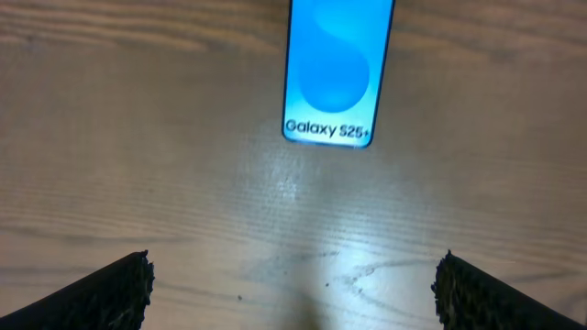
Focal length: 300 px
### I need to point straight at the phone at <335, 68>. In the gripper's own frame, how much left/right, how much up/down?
You'd move 3.1 cm to the right and 3.9 cm up.

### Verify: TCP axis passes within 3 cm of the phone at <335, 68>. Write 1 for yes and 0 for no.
0

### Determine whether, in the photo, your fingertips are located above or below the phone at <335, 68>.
In the photo, the fingertips are below the phone at <335, 68>.

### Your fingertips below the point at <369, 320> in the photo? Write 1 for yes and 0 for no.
0.

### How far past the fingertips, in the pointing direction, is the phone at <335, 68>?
About 16.6 cm along the axis.

